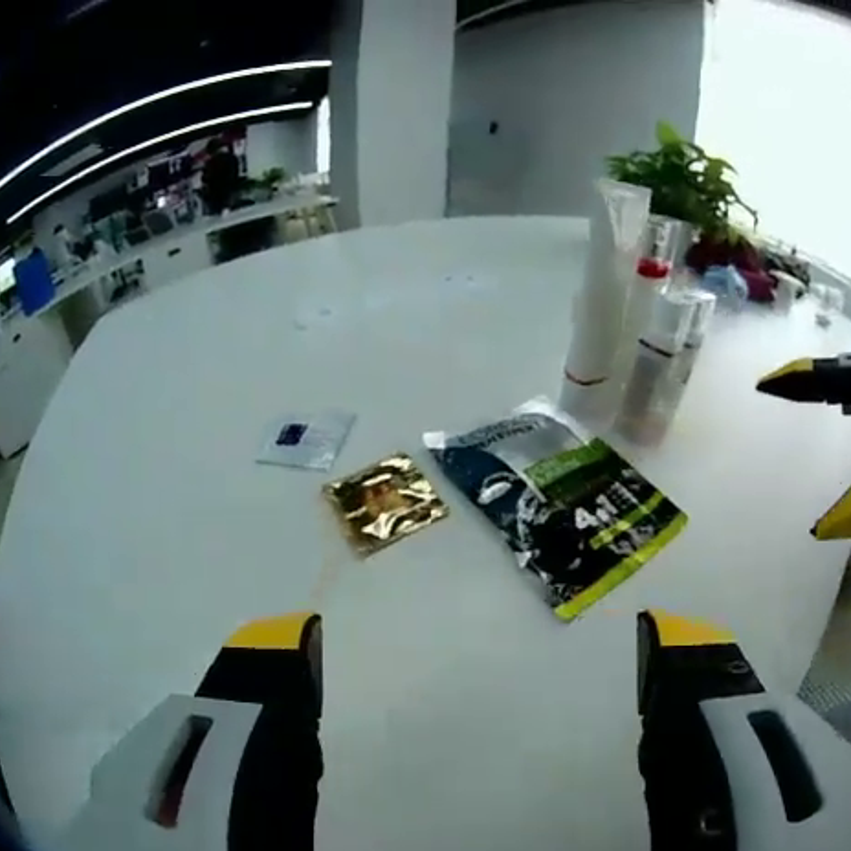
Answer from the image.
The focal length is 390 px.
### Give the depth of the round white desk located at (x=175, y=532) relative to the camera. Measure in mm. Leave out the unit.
206

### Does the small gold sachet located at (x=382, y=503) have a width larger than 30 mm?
Yes.

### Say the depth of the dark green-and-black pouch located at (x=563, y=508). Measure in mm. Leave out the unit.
235

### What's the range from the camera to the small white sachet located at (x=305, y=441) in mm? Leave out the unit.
277

